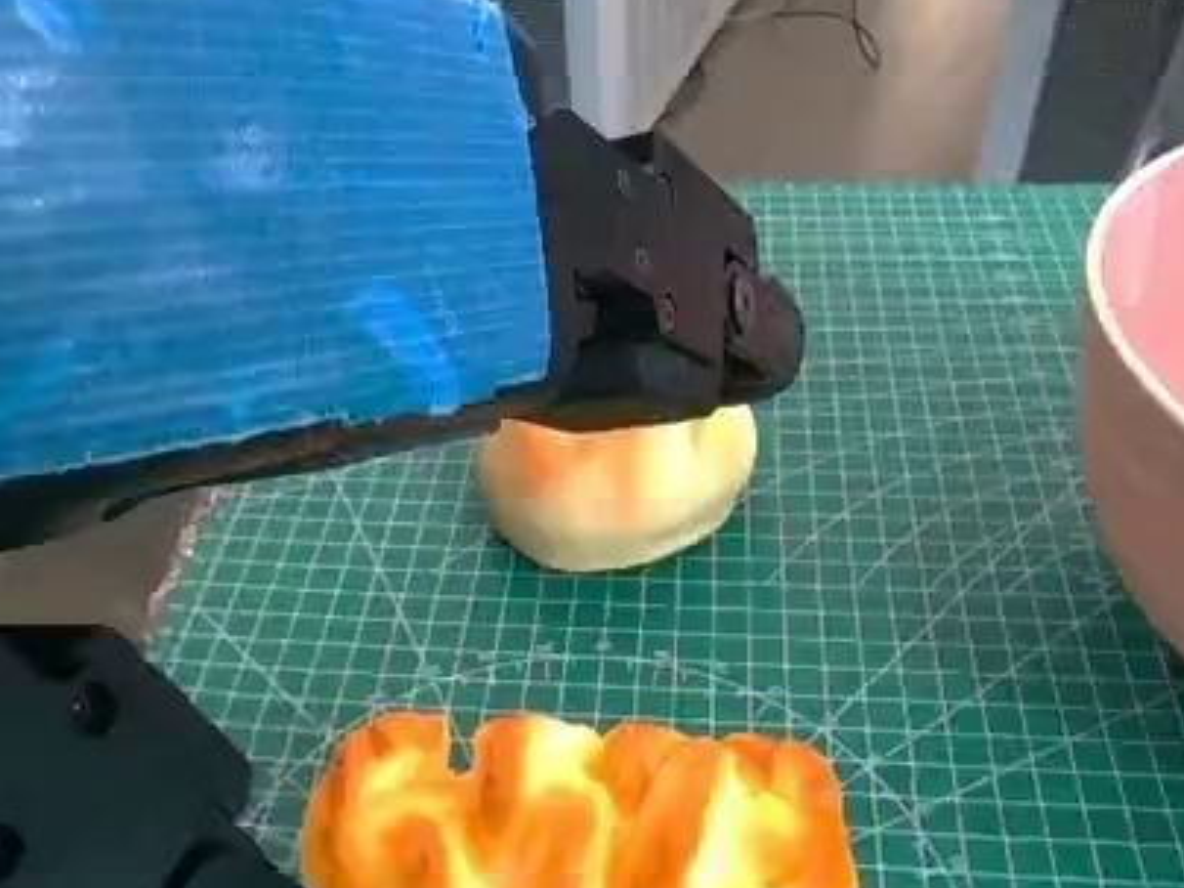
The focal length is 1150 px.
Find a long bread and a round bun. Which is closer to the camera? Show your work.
Long bread: pixel (575, 866), depth ≈ 22.0 cm
Round bun: pixel (619, 482), depth ≈ 30.6 cm
Comparison: 22.0 < 30.6
Closer to the camera: long bread
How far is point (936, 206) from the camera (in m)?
0.46
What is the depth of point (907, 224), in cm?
45.4
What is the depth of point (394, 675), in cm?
31.1
